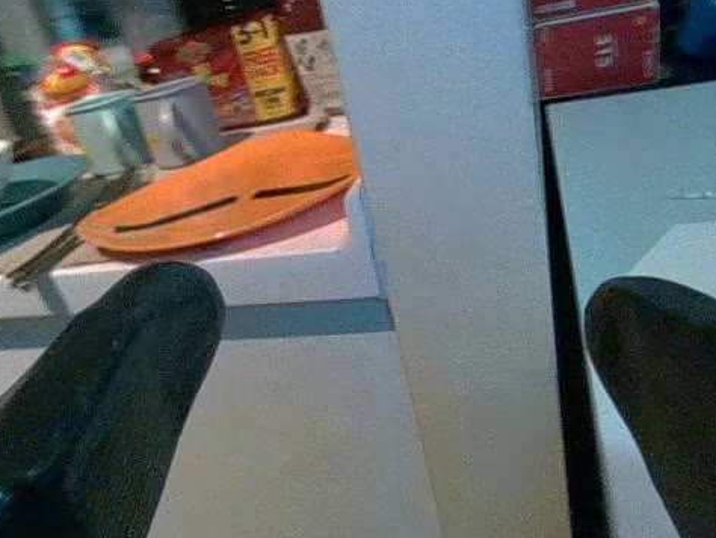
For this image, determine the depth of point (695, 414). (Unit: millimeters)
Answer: The depth of point (695, 414) is 76 mm.
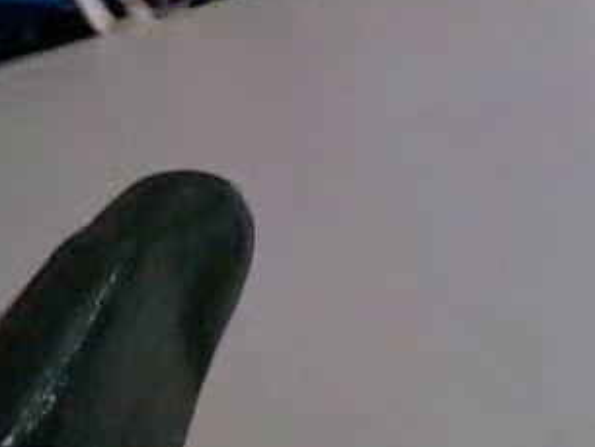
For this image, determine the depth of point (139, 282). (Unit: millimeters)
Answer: The depth of point (139, 282) is 78 mm.
